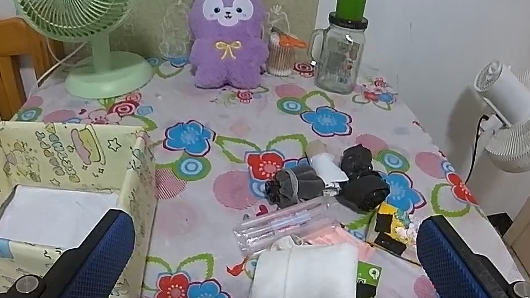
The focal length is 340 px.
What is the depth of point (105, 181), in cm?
32.5
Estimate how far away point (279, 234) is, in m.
0.311
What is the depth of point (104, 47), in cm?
54.9
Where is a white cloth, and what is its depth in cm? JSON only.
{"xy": [302, 281], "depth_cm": 24.9}
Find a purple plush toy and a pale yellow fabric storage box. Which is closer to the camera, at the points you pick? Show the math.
Purple plush toy: at (228, 52), depth ~ 57.0 cm
Pale yellow fabric storage box: at (10, 154), depth ~ 29.3 cm
Comparison: 29.3 < 57.0
Closer: pale yellow fabric storage box
